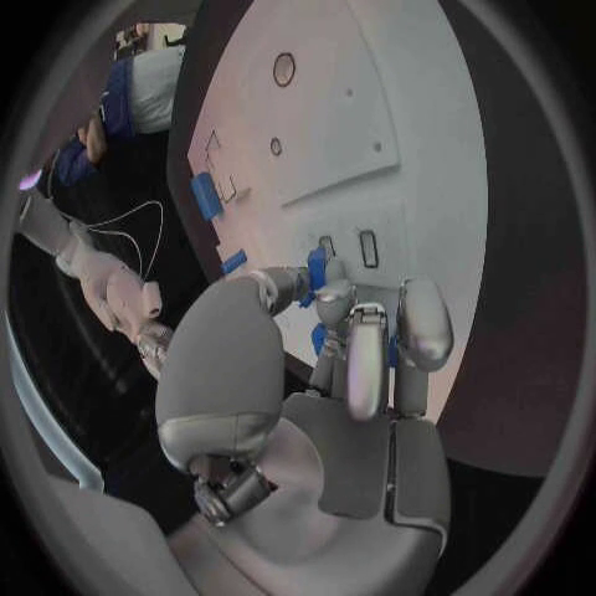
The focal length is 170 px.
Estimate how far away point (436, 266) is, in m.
0.087
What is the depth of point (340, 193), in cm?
11.0
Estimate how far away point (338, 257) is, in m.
0.132
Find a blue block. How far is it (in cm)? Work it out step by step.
Location: (204, 189)
Edge pixels: (198, 175), (214, 217)
Size in pixels = sqrt((214 - 198)^2 + (217 - 175)^2) = 45 px
Physical size ≈ 6.1 cm
Distance from the camera = focal length * physical size / size in pixels = 170 * 6.1 / 45 = 23.0 cm
